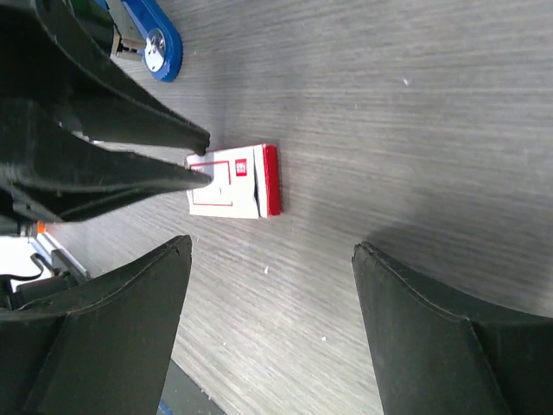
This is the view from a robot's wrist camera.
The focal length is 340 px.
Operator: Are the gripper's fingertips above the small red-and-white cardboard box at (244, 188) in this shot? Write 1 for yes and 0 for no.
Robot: 0
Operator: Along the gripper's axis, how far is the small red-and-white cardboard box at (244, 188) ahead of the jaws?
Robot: 1.7 in
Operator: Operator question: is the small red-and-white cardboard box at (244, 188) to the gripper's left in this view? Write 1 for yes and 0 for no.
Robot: 1
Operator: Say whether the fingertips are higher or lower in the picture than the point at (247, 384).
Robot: higher
